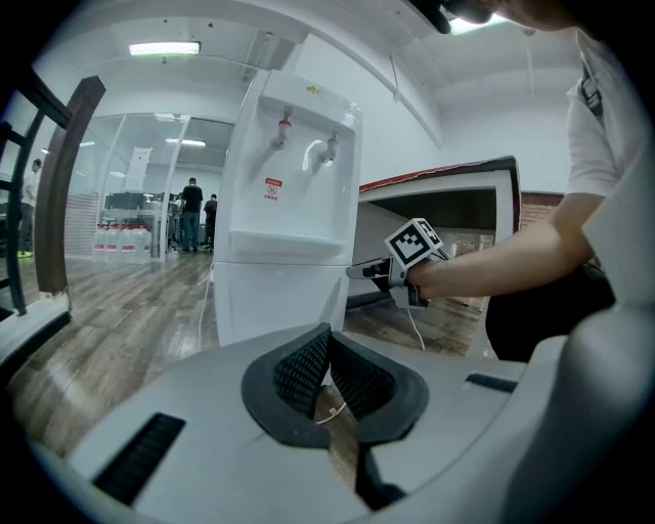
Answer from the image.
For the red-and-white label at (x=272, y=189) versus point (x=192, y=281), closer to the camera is the red-and-white label at (x=272, y=189).
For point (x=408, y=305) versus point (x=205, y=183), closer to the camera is point (x=408, y=305).
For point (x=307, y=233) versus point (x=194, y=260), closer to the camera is point (x=307, y=233).
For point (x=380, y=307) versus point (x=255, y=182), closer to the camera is point (x=255, y=182).
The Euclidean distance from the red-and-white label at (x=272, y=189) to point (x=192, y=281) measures 1423mm.
